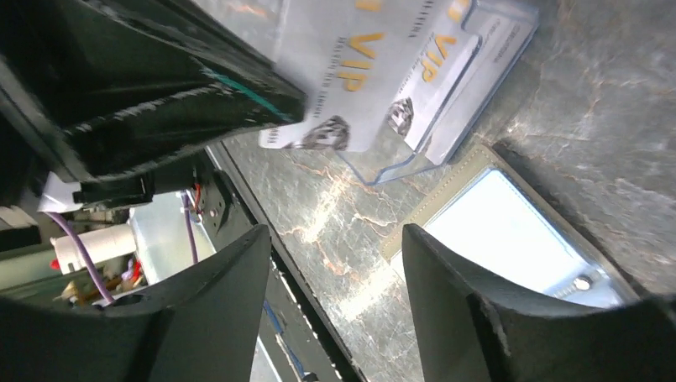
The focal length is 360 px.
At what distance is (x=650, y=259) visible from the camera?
0.485 ft

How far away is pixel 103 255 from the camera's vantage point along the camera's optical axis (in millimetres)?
902

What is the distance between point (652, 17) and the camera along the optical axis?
134 mm

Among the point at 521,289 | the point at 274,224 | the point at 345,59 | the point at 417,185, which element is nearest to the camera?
the point at 521,289

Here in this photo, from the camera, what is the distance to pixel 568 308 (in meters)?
0.064

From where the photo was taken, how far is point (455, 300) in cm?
8.2

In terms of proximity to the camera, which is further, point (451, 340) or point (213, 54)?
point (213, 54)

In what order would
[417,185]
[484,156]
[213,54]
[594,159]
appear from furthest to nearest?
[417,185] → [484,156] → [594,159] → [213,54]

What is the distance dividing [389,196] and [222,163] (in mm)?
271

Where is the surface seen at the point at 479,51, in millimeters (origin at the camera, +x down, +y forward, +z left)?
(-72, 186, -73)

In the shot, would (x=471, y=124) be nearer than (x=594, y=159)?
No

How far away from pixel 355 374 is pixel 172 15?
31.3 centimetres

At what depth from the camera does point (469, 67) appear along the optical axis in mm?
191

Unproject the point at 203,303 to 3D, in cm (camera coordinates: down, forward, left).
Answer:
(2.4, 7.6, 2.8)

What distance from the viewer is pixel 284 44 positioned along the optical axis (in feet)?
0.407

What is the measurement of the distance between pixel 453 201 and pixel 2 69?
0.589ft

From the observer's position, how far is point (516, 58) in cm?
17.3

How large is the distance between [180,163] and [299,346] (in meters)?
0.271

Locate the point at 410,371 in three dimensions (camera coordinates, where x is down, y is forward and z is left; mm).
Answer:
(133, 267, -53)

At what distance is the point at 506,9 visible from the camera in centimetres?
17.2

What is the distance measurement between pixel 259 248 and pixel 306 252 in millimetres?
221

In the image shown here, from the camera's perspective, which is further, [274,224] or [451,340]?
[274,224]

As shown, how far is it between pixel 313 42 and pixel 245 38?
267 millimetres
